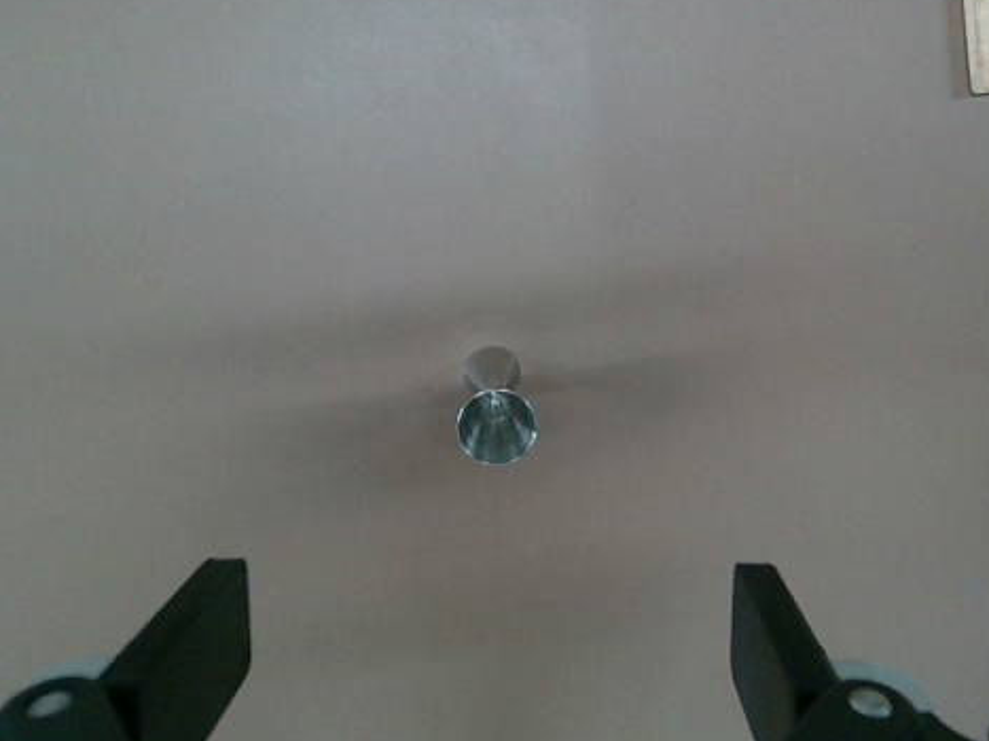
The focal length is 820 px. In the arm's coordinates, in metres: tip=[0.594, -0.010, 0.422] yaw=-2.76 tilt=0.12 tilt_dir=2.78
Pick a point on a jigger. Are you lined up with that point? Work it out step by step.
Jigger: at (494, 424)
Where the gripper would land: (480, 253)
Error right in the picture ~ 0.006 m
Error up in the picture ~ -0.101 m
Picture right, in the arm's axes = (cos(yaw), sin(yaw)) = (cos(-2.76), sin(-2.76)) = (-0.928, -0.372)
Picture up, in the arm's axes = (-sin(yaw), cos(yaw)) = (0.372, -0.928)
Move = error right * picture right + error up * picture up = 0.006 * (-0.928, -0.372) + (-0.101) * (0.372, -0.928) = (-0.043, 0.091) m
New position = tip + move = (0.594, -0.010) + (-0.043, 0.091) = (0.551, 0.081) m
Distance to move = sqrt((-0.043)**2 + 0.091**2) = 0.101 m
Lined up (within 0.02 m)? 0.101 >= 0.02, so no
